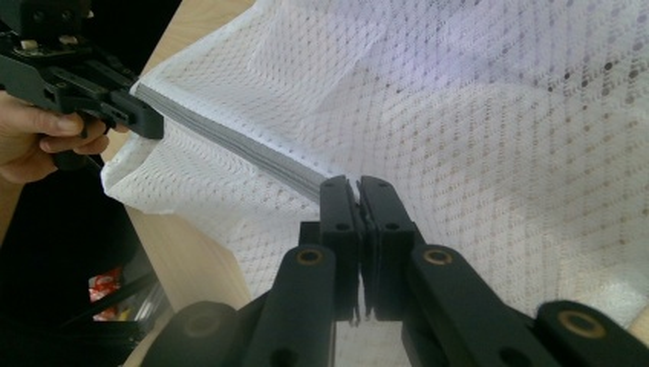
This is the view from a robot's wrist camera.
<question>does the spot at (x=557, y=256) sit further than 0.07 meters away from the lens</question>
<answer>yep</answer>
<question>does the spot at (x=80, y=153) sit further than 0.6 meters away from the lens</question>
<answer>nope</answer>
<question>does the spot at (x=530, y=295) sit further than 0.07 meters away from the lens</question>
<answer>yep</answer>
